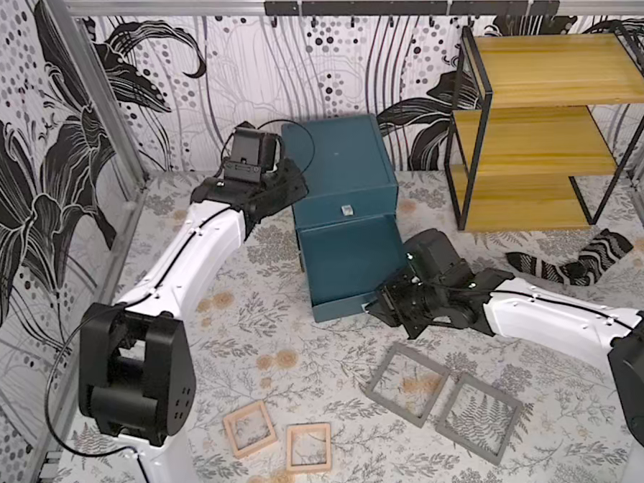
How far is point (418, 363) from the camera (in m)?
0.939
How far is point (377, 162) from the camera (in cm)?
95.8
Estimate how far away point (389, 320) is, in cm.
82.1
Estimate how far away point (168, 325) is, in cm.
49.1
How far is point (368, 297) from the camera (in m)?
0.888
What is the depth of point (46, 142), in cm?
91.8
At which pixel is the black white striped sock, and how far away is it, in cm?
(609, 245), 107.5 cm
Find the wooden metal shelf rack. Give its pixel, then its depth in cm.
(544, 129), 108.1 cm
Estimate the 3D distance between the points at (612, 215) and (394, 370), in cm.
60.7
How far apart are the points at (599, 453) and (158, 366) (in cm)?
70.9
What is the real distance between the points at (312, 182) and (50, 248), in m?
0.483
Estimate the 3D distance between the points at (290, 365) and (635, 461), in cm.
56.5
